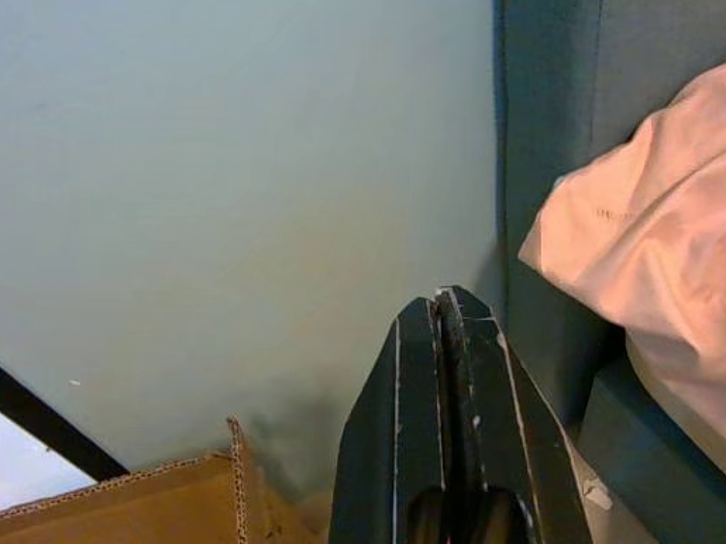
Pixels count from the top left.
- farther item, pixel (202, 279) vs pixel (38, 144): pixel (202, 279)
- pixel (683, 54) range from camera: 14.7 inches
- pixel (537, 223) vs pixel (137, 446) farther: pixel (137, 446)
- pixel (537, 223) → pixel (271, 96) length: 7.9 inches
